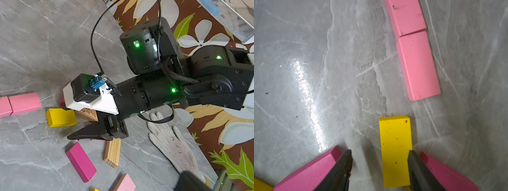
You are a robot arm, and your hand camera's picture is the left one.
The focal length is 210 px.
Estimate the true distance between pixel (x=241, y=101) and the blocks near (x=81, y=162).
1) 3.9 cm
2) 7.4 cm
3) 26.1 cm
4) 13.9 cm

3

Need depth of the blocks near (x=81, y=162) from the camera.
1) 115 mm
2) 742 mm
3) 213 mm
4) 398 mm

4

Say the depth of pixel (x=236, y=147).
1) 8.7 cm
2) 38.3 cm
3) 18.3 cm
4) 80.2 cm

4

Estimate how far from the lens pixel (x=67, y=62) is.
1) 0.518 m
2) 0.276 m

1

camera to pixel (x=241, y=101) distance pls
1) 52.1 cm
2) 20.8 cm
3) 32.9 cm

3

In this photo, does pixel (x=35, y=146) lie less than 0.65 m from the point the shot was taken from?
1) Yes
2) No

1

